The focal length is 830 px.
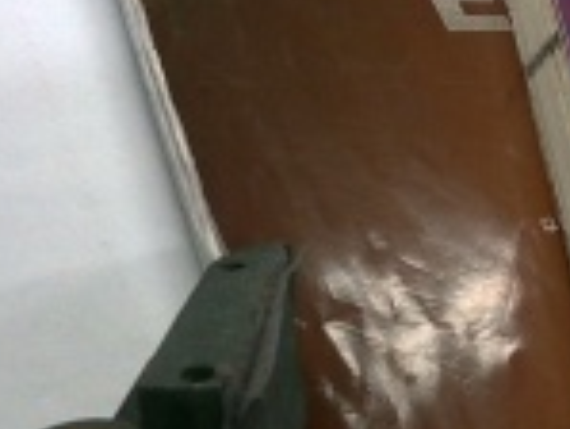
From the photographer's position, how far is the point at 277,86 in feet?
0.51

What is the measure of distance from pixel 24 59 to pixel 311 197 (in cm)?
5.5

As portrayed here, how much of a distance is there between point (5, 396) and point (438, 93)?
9.8cm

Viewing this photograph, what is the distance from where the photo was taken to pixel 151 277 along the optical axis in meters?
0.14

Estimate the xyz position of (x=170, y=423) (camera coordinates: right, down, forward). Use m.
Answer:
(-0.009, 0.018, 0.071)

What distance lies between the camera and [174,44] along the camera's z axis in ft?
0.50

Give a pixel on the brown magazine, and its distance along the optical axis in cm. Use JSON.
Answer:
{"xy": [392, 227], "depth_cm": 14.6}

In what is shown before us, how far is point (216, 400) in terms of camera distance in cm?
7.0

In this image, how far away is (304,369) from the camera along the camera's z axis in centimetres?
12.6

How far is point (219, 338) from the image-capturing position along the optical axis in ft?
0.26

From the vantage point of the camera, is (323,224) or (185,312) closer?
(185,312)

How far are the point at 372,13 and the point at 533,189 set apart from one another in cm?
5.0

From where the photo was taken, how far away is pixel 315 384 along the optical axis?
12.5 centimetres

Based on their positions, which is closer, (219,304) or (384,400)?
(219,304)

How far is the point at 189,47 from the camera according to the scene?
0.15m

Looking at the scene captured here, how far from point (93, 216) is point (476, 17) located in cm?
9.8

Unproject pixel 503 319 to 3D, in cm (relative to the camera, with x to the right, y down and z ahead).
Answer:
(3.8, 1.8, 14.2)

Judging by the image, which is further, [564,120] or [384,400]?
[564,120]
